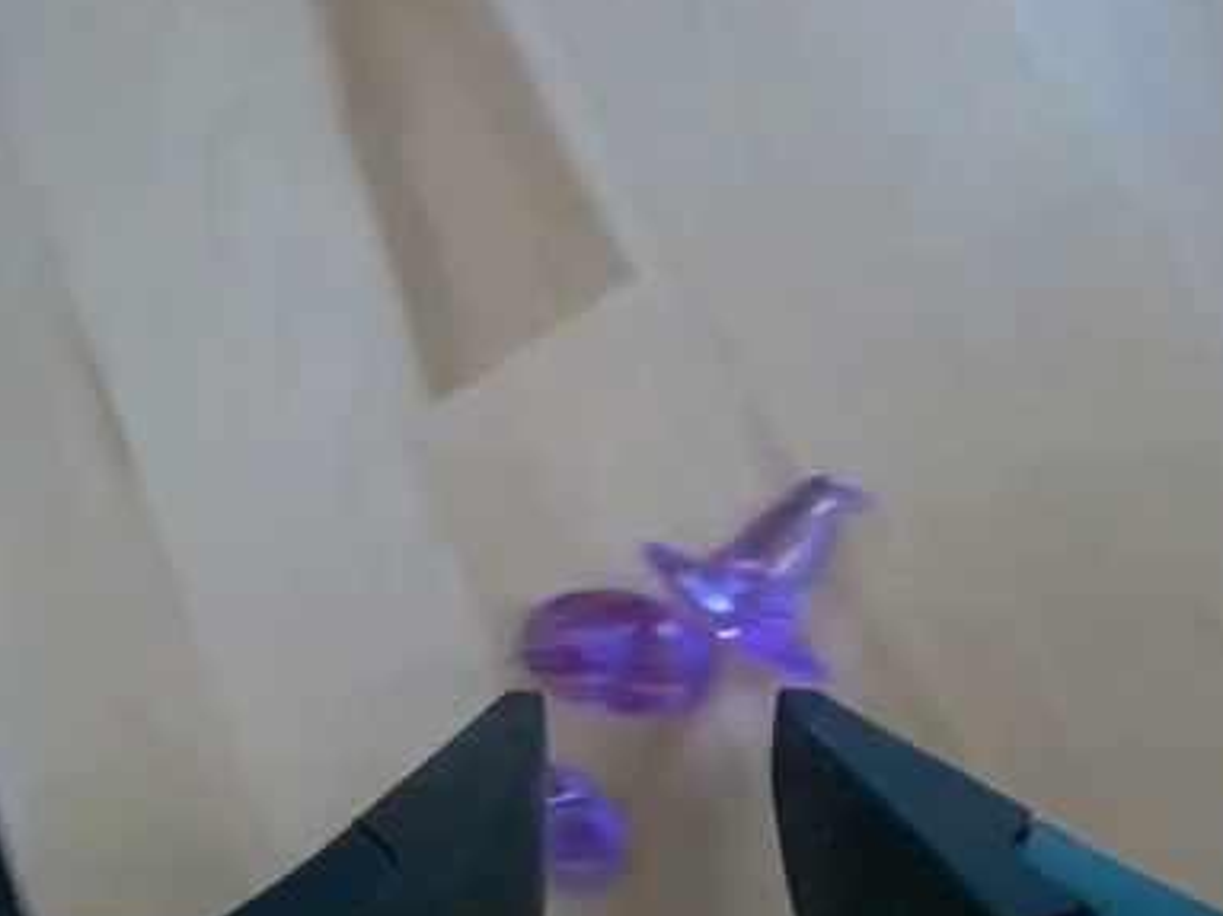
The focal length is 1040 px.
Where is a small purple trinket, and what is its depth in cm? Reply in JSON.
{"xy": [589, 837], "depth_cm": 12.5}
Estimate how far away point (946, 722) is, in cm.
11.1
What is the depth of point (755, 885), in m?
0.119
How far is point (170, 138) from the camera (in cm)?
16.0
